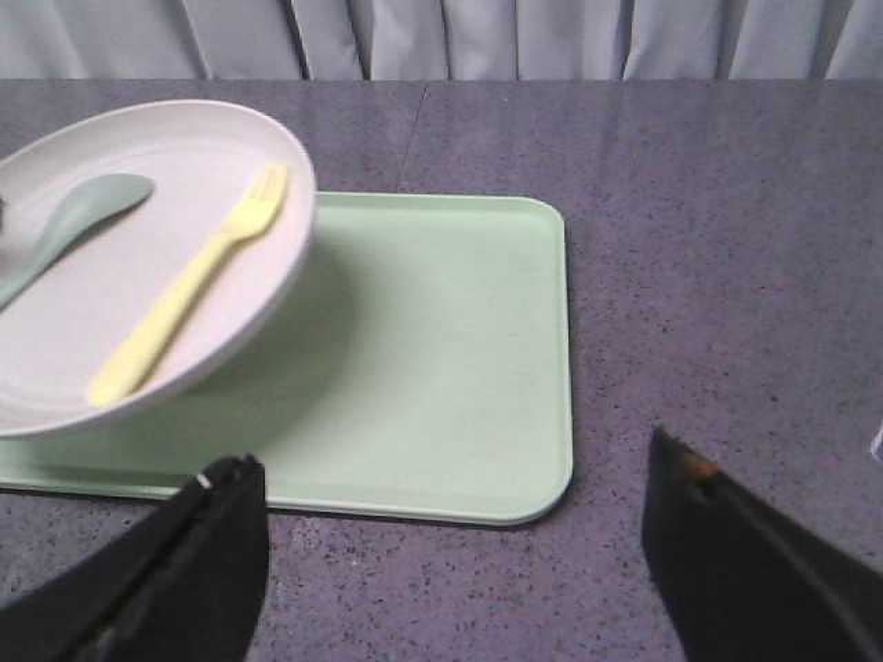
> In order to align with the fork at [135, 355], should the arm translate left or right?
left
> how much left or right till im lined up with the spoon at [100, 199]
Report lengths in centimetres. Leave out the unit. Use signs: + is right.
-20.5
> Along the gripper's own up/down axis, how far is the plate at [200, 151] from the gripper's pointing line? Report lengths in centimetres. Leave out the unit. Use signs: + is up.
+1.8
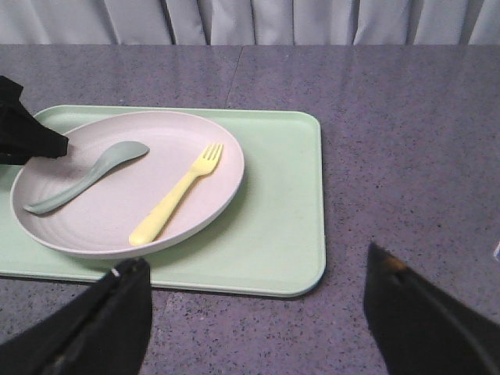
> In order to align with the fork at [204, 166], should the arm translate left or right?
left
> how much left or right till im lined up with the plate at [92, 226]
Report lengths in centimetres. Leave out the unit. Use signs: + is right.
-15.4
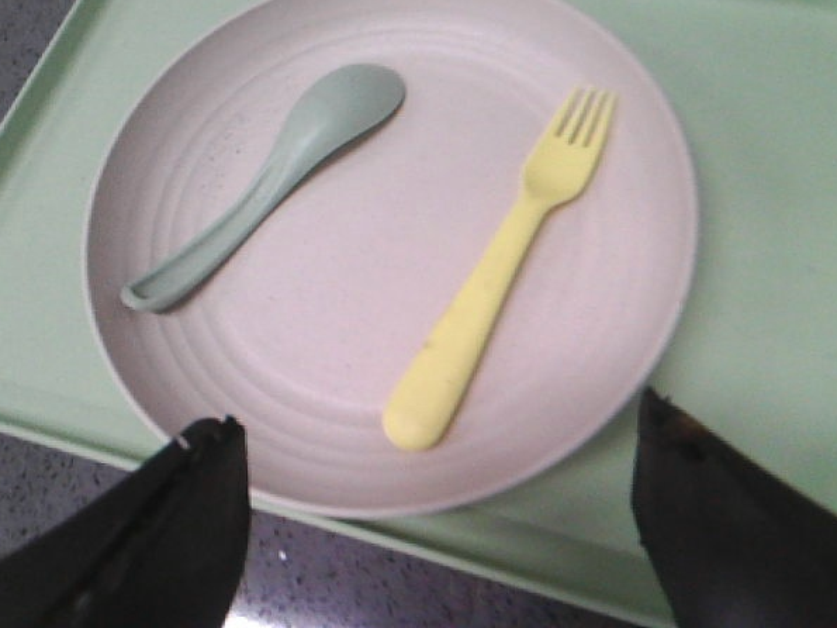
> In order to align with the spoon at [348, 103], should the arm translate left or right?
left
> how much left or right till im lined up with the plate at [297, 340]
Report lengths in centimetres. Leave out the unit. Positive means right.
-5.2
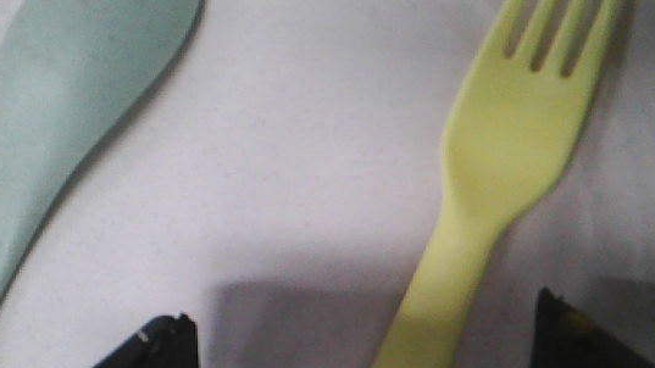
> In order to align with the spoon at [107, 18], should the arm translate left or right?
left
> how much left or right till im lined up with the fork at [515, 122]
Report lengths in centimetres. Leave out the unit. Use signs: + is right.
+3.1
